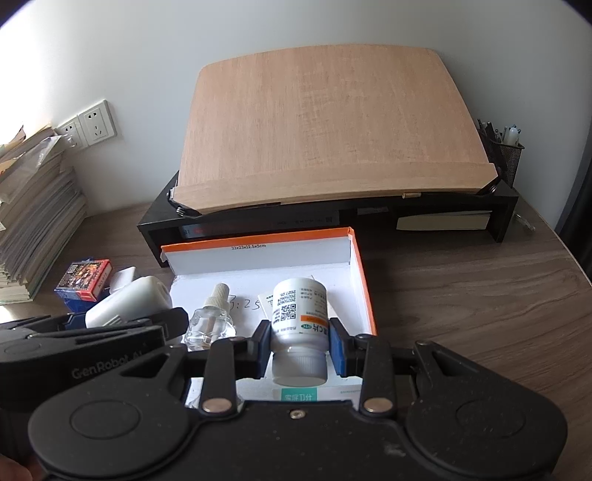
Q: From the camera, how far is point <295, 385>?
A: It's about 0.120 m away.
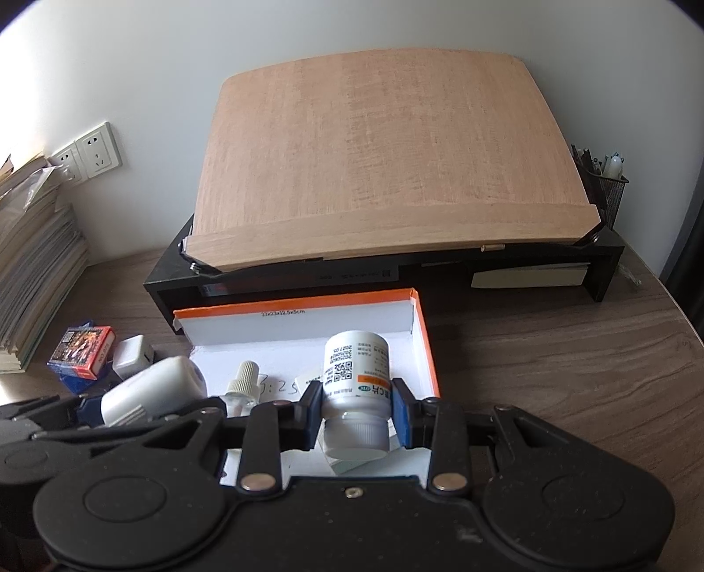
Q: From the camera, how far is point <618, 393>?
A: It's about 0.213 m away.
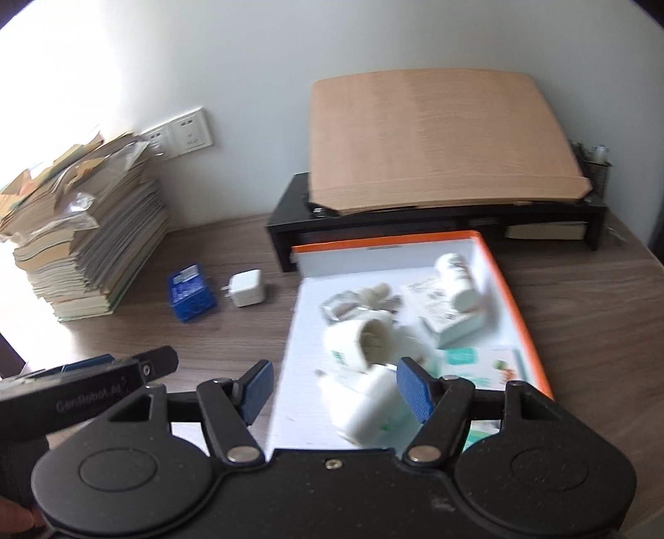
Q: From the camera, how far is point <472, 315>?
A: It's about 0.274 m away.
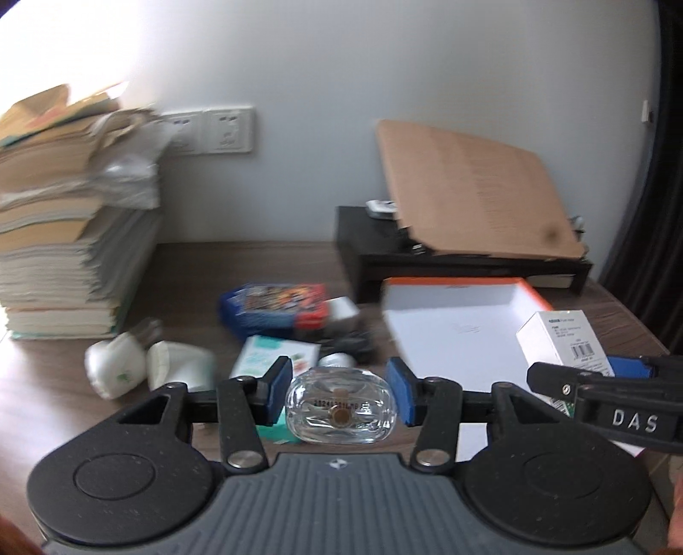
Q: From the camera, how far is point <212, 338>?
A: It's about 0.349 m away.
